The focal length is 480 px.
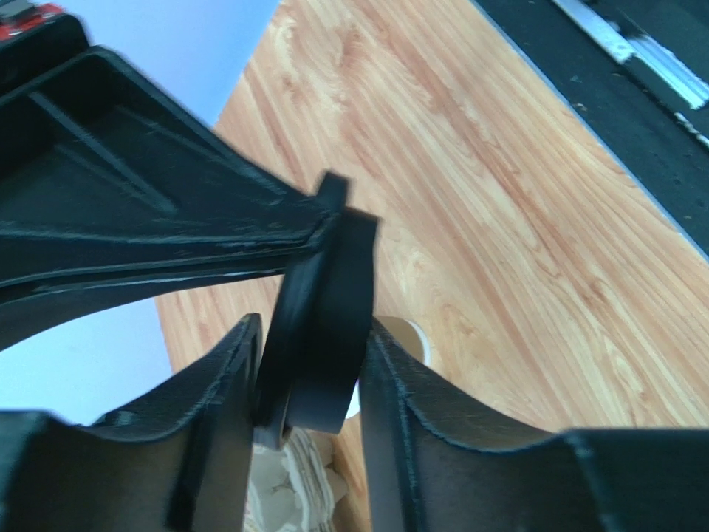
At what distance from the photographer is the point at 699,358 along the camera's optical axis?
297 millimetres

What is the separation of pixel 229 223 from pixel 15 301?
57mm

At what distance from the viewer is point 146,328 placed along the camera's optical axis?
0.83 meters

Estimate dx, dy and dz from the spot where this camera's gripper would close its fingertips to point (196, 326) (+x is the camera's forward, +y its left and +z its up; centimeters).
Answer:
(60.3, 24.2, -7.8)

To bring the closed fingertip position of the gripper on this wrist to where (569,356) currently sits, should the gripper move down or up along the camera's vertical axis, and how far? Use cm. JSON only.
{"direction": "down", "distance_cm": 4.3}

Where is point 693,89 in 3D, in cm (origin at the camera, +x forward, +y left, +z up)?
(29.9, -19.9, 10.4)

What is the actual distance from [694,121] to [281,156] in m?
0.42

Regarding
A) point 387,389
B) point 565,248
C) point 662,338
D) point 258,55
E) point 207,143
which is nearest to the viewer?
point 387,389

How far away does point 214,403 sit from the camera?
0.08 m

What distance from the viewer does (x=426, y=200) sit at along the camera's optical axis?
0.44 meters

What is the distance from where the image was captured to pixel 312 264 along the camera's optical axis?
12.0cm

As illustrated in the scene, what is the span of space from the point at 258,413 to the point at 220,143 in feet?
0.23

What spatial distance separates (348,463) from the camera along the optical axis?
1.644ft

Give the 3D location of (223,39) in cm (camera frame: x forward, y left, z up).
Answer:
(66.0, 18.5, 31.8)

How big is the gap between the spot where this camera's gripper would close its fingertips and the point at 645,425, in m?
0.27

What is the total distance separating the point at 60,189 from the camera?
11.5cm

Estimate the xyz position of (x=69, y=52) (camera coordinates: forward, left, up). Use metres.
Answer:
(0.123, 0.077, 0.058)

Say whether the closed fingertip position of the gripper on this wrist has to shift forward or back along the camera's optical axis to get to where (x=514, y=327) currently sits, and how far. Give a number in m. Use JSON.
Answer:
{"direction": "forward", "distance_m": 0.228}

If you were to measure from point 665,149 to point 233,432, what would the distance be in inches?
13.32

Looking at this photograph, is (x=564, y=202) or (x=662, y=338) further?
(x=564, y=202)

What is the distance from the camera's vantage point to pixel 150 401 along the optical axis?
3.15 inches

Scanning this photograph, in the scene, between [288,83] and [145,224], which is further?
[288,83]

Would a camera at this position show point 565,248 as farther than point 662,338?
Yes

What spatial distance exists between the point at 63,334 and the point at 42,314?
749 millimetres

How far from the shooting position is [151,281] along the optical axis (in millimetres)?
119

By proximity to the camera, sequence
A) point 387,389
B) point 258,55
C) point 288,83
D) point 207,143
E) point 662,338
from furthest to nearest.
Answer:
point 258,55
point 288,83
point 662,338
point 207,143
point 387,389

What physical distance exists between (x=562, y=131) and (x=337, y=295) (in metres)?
0.30
